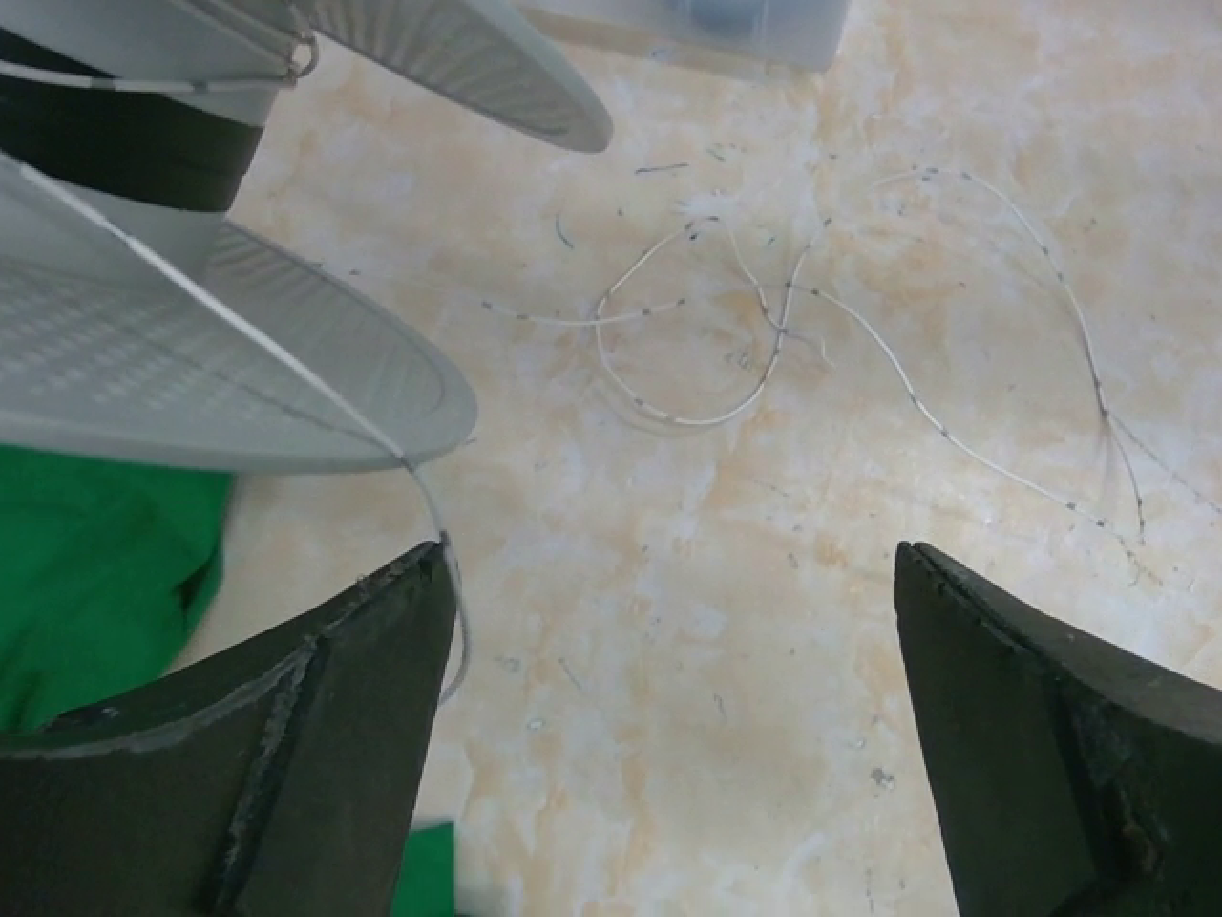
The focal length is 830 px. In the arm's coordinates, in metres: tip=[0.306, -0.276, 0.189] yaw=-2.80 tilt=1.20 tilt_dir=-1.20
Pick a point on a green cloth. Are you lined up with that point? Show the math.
Green cloth: at (33, 554)
Going straight down, the gripper lands at: (716, 659)
Error right in the image ≈ -0.233 m
Error up in the image ≈ 0.030 m
Image right, in the arm's axes = (cos(yaw), sin(yaw)) = (cos(-2.80), sin(-2.80)) = (-0.942, -0.335)
Image up, in the arm's axes = (-sin(yaw), cos(yaw)) = (0.335, -0.942)
Move = error right × image right + error up × image up = -0.233 × (-0.942, -0.335) + 0.030 × (0.335, -0.942) = (0.230, 0.050) m
New position = tip + move = (0.306, -0.276) + (0.230, 0.050) = (0.536, -0.226) m
Length of the move = √(0.230² + 0.050²) = 0.235 m
Lined up (within 0.02 m)? 0.235 ≥ 0.02, so no
